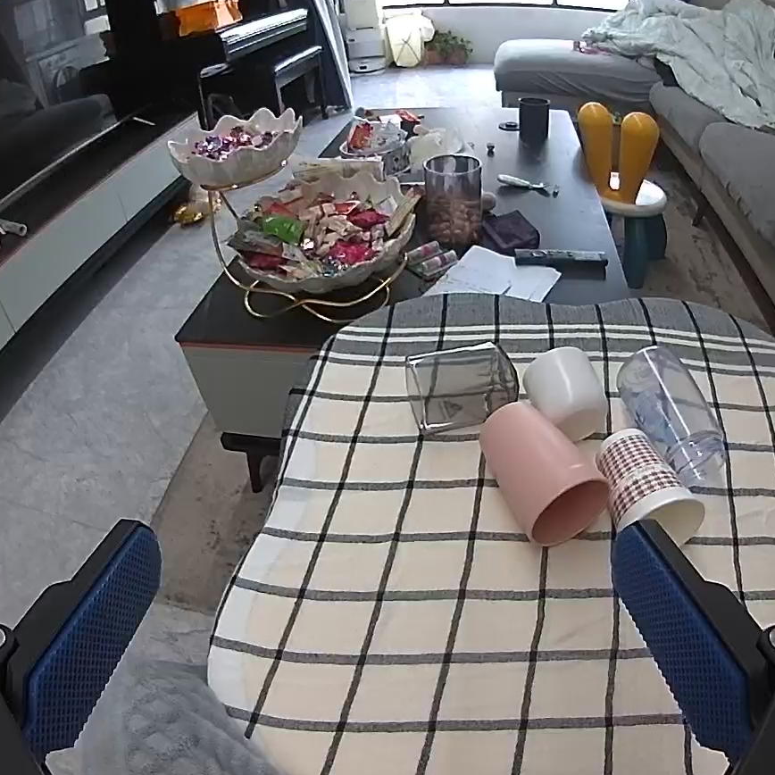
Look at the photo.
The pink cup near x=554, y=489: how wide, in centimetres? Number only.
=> 7
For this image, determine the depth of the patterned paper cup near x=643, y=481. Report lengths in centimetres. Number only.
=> 38
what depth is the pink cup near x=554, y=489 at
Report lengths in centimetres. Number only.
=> 37
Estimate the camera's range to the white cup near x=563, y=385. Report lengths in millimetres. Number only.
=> 461
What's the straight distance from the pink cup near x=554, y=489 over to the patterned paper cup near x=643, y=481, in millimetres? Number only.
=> 75
